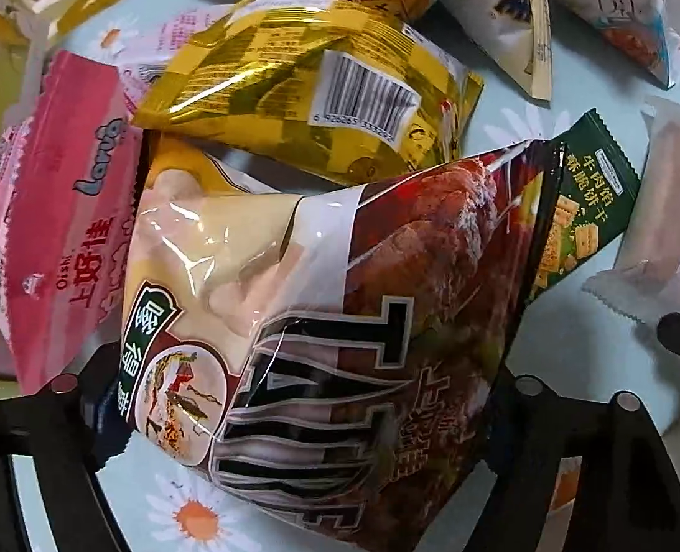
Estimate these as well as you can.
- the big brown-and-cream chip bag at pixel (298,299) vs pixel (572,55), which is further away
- Pixel (572,55)
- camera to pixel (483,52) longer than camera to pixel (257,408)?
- Yes
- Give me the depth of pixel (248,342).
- 6.8 cm
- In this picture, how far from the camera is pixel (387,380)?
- 6.7 cm
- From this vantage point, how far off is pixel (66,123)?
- 7.9 cm
